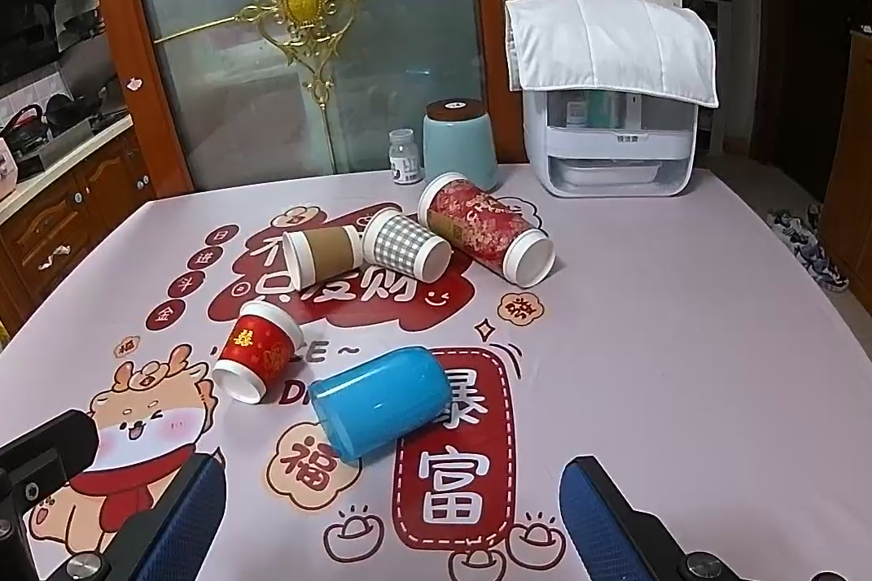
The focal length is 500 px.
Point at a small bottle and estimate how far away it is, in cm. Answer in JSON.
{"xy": [404, 156], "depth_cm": 78.6}
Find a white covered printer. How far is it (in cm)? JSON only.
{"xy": [616, 75], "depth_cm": 55.0}
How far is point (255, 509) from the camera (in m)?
0.378
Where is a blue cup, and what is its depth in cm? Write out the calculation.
Pixel: (391, 395)
Opposite edges: (322, 426), (445, 376)
Span in the image = √((445 − 322)² + (426 − 376)²) = 133 px
Real span ≈ 10.5 cm
Distance from the camera = focal length × real span ÷ span in the image = 500 × 10.5 ÷ 133 = 39.5 cm
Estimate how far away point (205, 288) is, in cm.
65.0
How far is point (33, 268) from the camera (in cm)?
138.0
